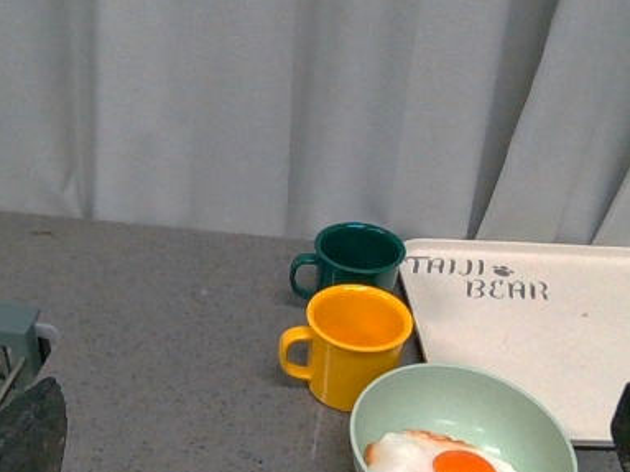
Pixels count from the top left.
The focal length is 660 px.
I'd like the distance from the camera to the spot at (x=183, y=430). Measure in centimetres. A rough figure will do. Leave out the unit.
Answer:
45
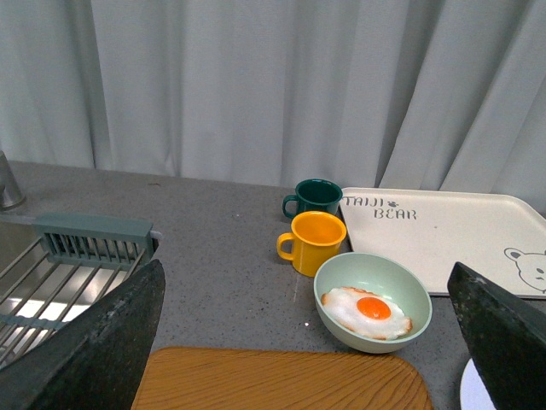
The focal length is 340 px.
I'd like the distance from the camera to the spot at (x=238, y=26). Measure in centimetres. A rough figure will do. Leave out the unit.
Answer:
54
